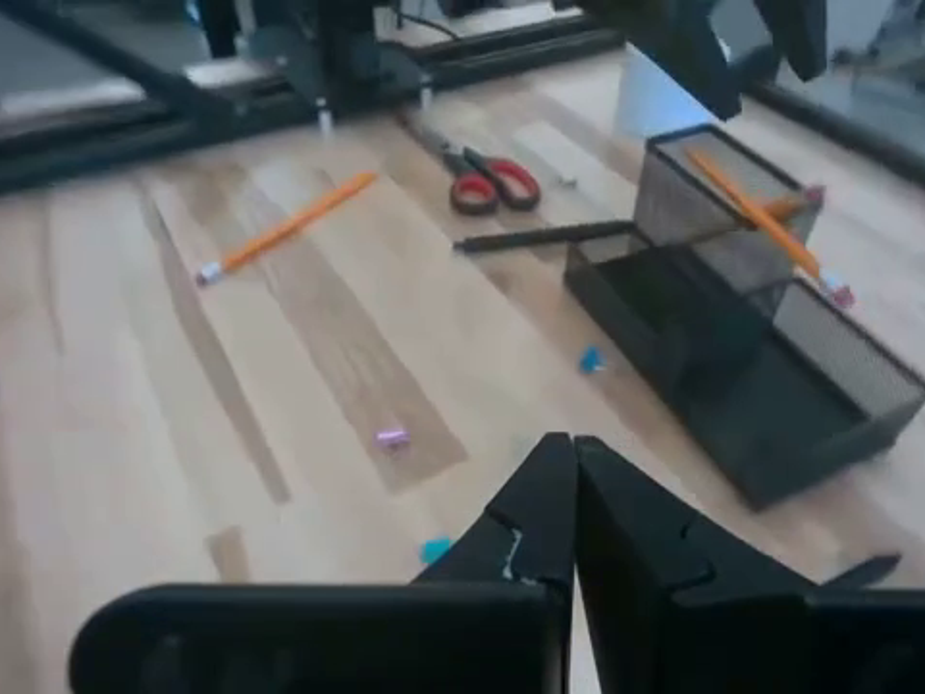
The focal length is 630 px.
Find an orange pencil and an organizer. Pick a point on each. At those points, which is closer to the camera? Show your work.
Orange pencil: at (264, 241), depth ≈ 46.0 cm
Organizer: at (794, 398), depth ≈ 37.5 cm
Depths: 37.5 < 46.0
Closer: organizer
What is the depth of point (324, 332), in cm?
40.3
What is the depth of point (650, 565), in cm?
6.3
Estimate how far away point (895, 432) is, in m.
0.351
